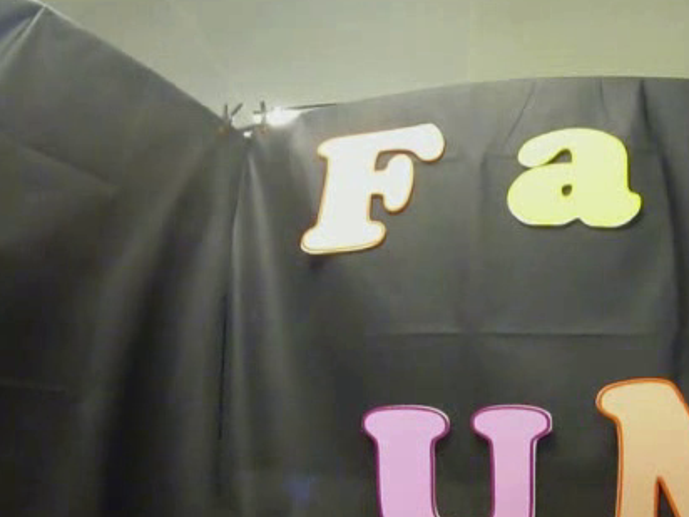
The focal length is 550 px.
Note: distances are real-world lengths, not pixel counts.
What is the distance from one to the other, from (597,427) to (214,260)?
2.580ft

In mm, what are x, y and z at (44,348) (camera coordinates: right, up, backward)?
(-430, -111, -669)

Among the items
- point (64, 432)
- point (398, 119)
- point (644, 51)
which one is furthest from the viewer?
point (644, 51)

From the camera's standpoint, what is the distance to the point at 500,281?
2.709 feet

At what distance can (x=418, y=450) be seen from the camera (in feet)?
2.526

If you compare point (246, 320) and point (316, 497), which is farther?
point (246, 320)

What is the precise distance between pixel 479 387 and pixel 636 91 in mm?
695

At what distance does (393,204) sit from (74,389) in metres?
0.630

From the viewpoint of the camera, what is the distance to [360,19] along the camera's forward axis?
1.799 m

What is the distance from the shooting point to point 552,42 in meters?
1.771

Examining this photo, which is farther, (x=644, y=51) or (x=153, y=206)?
(x=644, y=51)

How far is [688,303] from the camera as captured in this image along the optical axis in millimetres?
697

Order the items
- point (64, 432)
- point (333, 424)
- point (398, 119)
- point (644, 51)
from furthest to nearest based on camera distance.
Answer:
point (644, 51), point (398, 119), point (333, 424), point (64, 432)

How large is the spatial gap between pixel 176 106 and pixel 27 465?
30.00 inches

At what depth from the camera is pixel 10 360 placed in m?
0.610

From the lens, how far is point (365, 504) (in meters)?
0.773

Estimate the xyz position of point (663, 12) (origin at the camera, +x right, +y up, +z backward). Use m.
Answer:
(1.029, 1.112, -1.514)

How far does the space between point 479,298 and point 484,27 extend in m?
1.436

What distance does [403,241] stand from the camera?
92.2 centimetres

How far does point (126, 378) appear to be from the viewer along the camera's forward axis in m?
0.814

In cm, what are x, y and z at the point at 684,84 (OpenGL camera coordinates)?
(60.6, 43.1, -83.9)

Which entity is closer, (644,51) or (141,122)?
(141,122)

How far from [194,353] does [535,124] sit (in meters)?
0.781
